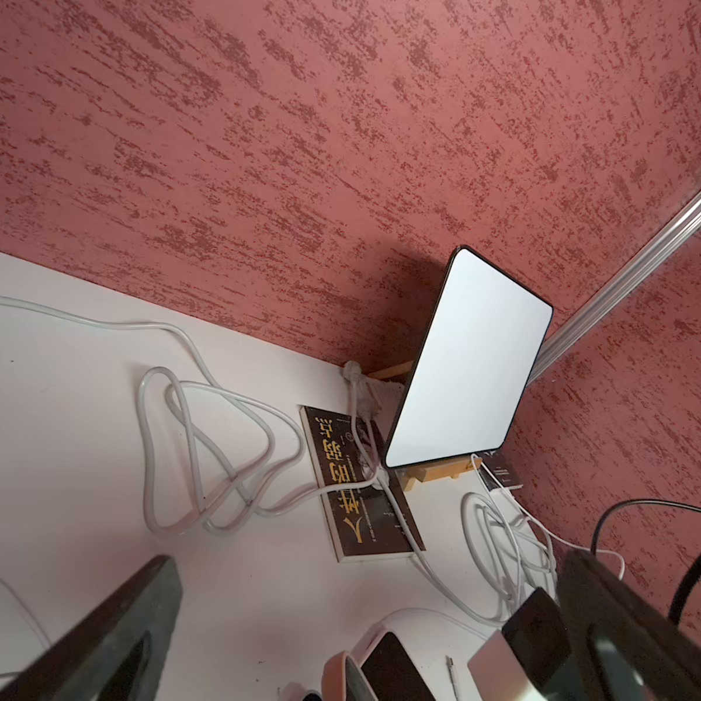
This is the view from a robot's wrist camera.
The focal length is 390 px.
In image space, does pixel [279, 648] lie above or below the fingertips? below
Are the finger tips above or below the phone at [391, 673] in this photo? above
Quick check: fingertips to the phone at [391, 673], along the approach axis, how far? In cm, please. 14.5 centimetres
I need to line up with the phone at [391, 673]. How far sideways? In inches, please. 0.8 inches right
